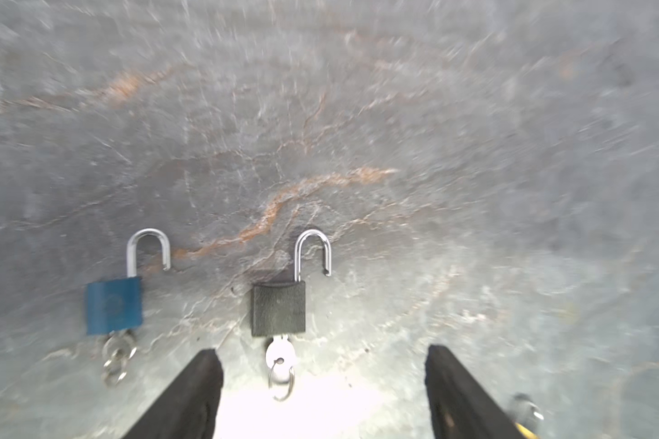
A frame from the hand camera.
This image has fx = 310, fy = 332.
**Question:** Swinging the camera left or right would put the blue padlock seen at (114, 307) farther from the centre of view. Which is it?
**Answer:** right

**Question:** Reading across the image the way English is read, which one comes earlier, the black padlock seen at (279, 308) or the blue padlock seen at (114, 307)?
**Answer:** the blue padlock

